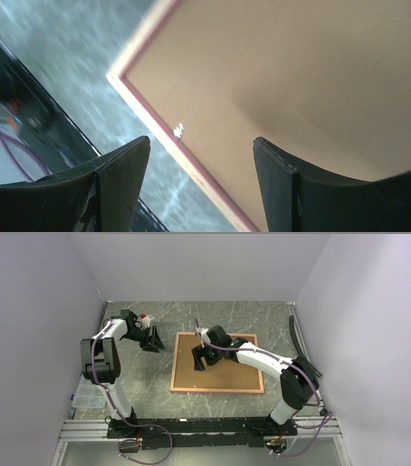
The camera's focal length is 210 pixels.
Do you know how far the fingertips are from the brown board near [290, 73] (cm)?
I'd put it at 12.0 cm.
